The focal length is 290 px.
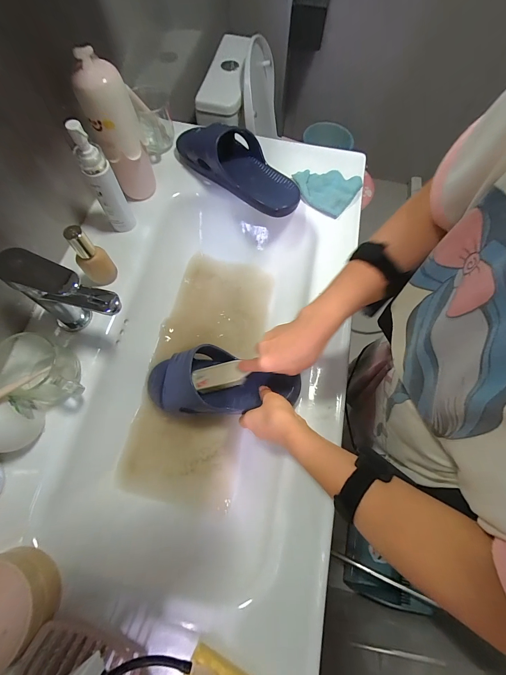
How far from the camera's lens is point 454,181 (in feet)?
0.84

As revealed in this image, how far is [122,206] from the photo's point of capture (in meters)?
0.50

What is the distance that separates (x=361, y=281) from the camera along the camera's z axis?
33.2 cm

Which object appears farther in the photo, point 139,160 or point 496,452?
point 139,160

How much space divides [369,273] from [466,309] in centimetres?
11.1

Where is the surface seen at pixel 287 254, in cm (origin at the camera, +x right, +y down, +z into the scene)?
(7.3, -17.5, 60.7)

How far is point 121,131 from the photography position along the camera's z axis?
44.2cm

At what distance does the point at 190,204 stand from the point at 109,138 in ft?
0.59

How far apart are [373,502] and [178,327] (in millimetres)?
449

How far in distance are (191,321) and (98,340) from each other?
186mm

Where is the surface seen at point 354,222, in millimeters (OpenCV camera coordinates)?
(198, -226, 564)

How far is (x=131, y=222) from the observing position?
527mm

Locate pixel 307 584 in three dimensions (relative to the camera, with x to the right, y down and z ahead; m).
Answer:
(0.066, 0.301, 0.351)

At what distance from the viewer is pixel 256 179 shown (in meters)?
0.56

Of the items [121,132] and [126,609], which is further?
[121,132]

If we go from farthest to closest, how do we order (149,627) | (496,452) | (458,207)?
1. (149,627)
2. (458,207)
3. (496,452)

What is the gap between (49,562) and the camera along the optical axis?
13.33 inches

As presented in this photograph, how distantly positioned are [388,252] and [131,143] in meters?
0.43

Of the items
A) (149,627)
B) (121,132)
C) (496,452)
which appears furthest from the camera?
(121,132)

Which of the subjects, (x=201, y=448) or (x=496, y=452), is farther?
(x=201, y=448)

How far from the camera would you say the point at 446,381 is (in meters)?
0.26

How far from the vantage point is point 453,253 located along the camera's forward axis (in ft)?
0.88

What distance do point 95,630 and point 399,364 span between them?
0.46 meters
